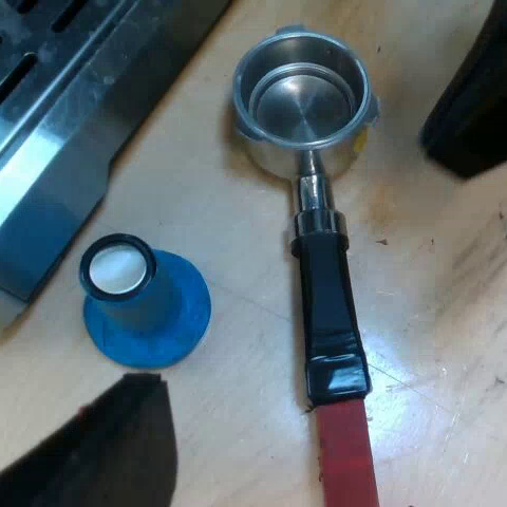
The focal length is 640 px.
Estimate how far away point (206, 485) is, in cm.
26.0
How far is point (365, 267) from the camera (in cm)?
29.4
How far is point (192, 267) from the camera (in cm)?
27.2
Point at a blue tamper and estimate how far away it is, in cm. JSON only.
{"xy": [147, 312], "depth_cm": 22.8}
